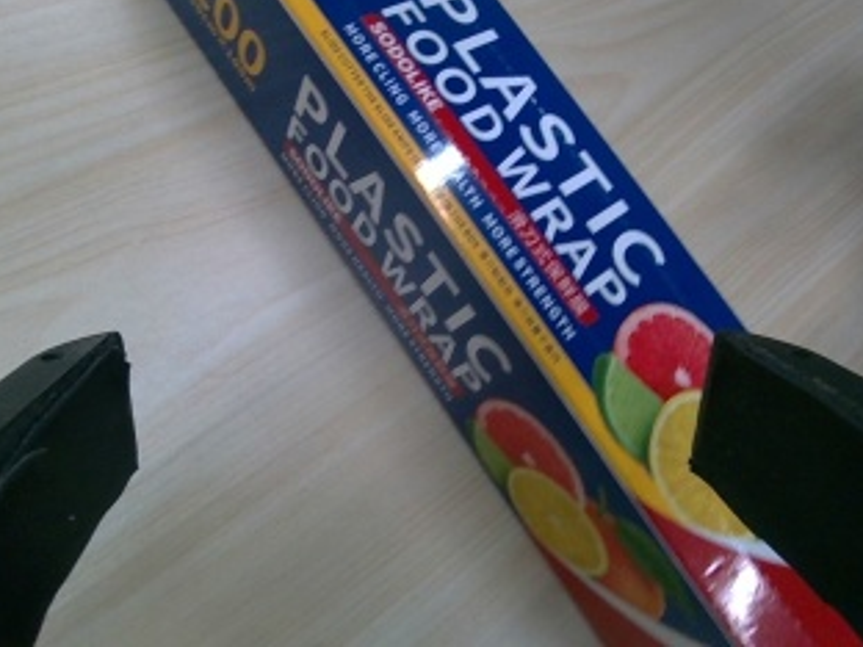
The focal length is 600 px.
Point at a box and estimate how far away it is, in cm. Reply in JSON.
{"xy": [551, 305], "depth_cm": 12.5}
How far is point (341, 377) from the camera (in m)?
0.164
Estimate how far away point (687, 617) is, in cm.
12.4
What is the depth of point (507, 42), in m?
0.144
